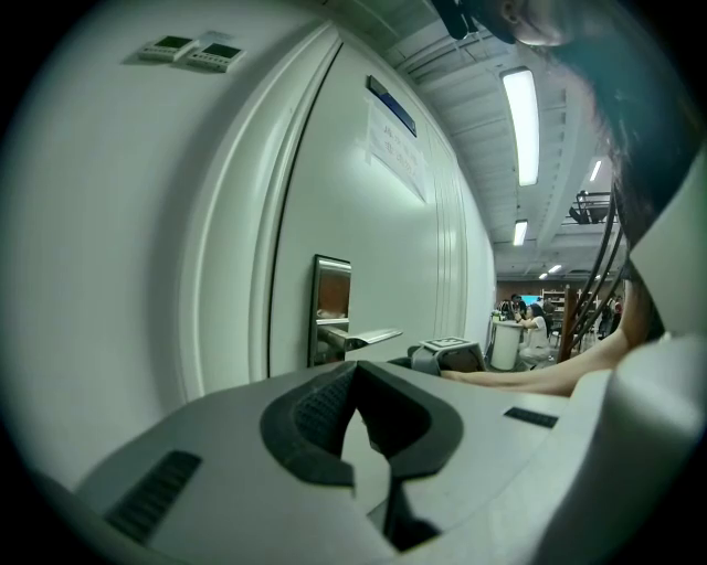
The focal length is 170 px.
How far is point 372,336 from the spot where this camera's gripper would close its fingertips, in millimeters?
137

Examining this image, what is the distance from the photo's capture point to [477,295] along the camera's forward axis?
4.232 ft

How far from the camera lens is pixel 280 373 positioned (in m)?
0.209

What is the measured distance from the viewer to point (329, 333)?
9.57 inches

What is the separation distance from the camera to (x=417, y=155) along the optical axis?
0.500 metres

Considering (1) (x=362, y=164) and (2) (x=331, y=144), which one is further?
(1) (x=362, y=164)

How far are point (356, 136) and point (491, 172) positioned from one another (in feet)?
6.798

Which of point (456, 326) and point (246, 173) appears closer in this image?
point (246, 173)

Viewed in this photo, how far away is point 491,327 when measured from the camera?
256.6 cm

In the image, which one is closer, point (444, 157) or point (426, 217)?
point (426, 217)

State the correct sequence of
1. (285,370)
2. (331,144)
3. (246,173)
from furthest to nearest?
(331,144) → (285,370) → (246,173)

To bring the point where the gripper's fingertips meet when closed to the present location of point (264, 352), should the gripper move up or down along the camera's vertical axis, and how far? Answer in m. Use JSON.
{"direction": "down", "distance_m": 0.042}

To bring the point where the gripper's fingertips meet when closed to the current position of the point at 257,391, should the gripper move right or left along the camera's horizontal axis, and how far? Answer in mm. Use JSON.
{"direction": "left", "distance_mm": 53}

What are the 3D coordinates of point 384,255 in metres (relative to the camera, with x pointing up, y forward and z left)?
(0.057, 0.363, -0.064)

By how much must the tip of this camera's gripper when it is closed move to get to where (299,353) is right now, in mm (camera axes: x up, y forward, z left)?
(-55, 120, 91)

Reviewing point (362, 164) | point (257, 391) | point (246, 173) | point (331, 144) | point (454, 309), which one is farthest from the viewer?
point (454, 309)

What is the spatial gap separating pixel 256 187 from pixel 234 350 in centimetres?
20.7

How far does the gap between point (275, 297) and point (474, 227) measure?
64.35 inches

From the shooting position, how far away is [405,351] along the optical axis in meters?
0.432

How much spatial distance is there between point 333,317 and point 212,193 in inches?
9.12

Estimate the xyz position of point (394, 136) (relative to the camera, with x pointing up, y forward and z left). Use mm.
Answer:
(442, 406, -119)

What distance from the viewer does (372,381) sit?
8.6cm

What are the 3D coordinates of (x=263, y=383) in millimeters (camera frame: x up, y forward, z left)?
(-51, 69, 46)

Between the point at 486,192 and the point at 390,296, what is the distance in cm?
248.9

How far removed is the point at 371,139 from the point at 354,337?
44.4 cm

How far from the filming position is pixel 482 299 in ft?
4.950

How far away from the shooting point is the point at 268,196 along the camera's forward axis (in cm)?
19.8
